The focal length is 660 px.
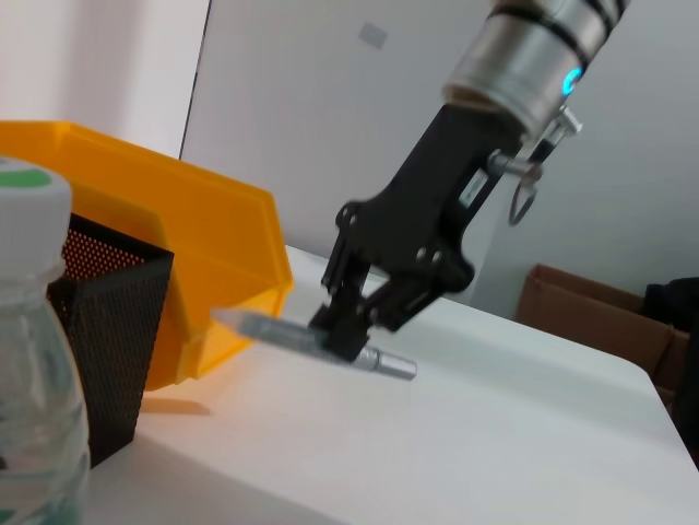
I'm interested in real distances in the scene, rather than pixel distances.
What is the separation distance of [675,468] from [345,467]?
0.279m

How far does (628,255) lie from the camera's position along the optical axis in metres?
2.434

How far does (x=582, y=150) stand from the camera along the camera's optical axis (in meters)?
2.351

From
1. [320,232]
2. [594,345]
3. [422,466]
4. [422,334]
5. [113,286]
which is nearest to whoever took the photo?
[113,286]

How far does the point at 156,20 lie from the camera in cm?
67.7

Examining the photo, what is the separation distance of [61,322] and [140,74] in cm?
47.4

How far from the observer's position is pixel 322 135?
0.786 m

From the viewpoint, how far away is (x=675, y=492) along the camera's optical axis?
1.548ft

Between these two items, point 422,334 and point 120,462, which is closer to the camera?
point 120,462

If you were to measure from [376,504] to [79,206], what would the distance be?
22.9 centimetres

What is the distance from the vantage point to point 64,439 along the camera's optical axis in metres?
0.150

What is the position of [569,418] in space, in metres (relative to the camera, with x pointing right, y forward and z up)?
(0.183, 0.539, -0.123)

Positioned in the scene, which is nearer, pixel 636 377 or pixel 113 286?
pixel 113 286

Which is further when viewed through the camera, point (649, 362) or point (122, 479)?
point (649, 362)

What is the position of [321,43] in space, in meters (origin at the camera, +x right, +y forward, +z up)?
(-0.023, 0.761, 0.253)

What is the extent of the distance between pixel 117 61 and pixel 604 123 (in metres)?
2.037

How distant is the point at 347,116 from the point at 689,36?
1918 millimetres

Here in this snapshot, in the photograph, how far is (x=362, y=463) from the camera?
1.304 feet

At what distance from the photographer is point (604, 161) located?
235.2cm

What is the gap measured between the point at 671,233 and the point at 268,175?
6.650 feet

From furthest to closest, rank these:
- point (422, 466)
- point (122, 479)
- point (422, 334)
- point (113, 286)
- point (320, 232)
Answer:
point (320, 232), point (422, 334), point (422, 466), point (122, 479), point (113, 286)

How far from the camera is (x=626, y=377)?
0.667m

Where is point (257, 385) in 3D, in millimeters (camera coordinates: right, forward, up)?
(-58, 453, -81)
